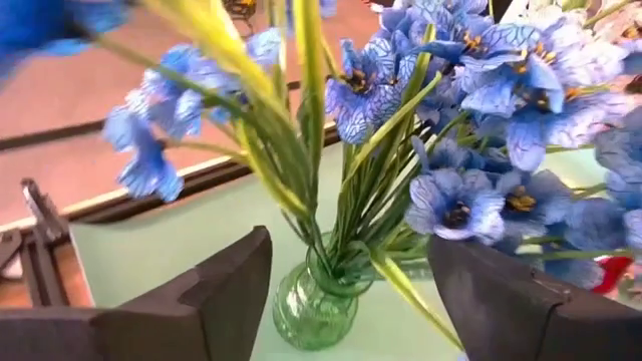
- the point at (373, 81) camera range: 12.9 cm.
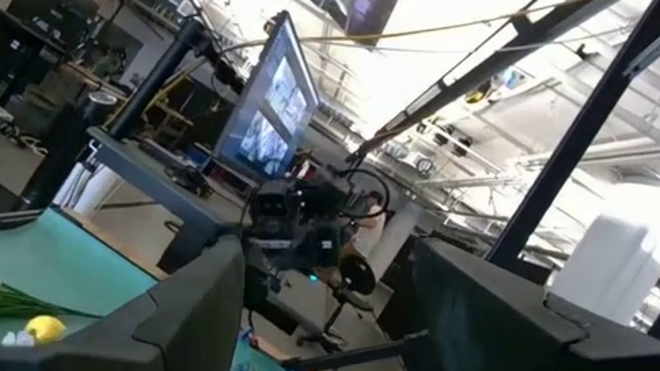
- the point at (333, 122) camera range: 533.4 cm.
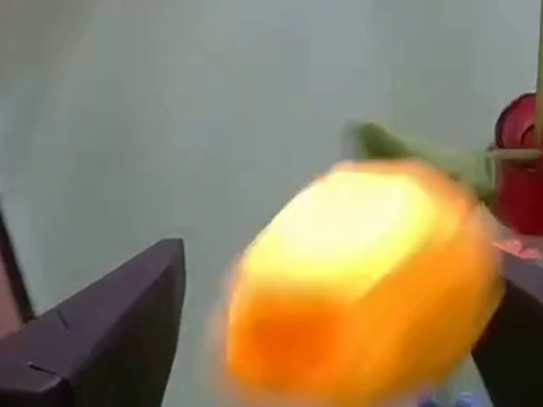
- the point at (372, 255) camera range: 7.8 cm.
